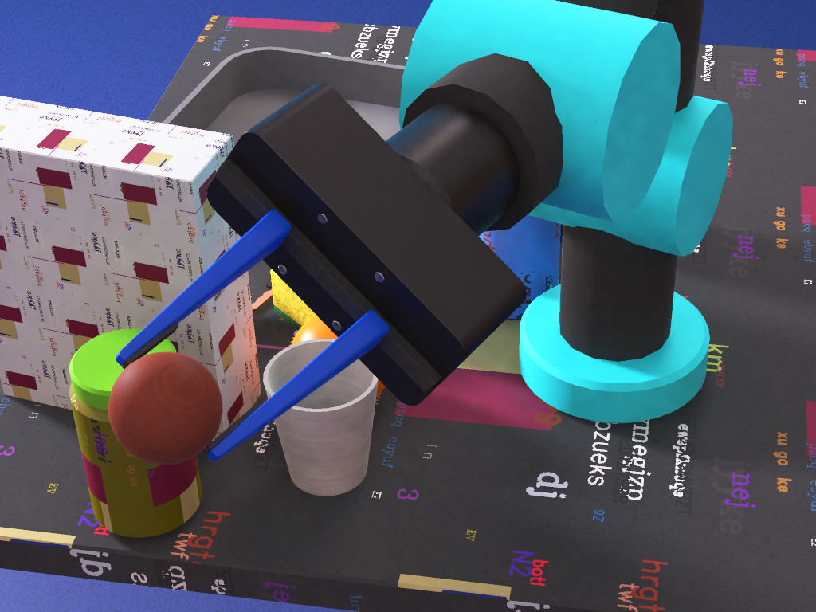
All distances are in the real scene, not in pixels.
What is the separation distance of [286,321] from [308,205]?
0.515 metres

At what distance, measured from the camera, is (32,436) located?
1.068 m

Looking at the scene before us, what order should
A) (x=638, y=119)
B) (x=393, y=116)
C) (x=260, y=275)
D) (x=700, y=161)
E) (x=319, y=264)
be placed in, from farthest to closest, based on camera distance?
(x=393, y=116)
(x=260, y=275)
(x=700, y=161)
(x=638, y=119)
(x=319, y=264)

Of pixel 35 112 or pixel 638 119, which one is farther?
pixel 35 112

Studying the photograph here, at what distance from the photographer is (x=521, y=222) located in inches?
43.22

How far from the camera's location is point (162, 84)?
2796 millimetres

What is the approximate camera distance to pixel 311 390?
0.628 m

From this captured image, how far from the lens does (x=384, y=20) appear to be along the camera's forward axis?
297.5 centimetres

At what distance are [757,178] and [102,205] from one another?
0.585m

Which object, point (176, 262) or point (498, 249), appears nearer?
point (176, 262)

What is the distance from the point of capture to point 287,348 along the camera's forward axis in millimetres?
1007

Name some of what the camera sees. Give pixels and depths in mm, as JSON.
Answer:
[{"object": "ball", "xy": [165, 408], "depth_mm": 574}]

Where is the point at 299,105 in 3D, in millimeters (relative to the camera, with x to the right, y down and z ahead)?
(-46, -85, 669)

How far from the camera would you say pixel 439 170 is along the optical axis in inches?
26.93

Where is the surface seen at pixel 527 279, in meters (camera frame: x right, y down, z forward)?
(0.086, -0.019, 1.128)

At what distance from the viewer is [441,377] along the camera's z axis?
0.659m

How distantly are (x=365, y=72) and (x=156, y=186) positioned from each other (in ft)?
1.609

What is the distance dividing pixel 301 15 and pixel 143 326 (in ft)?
6.780
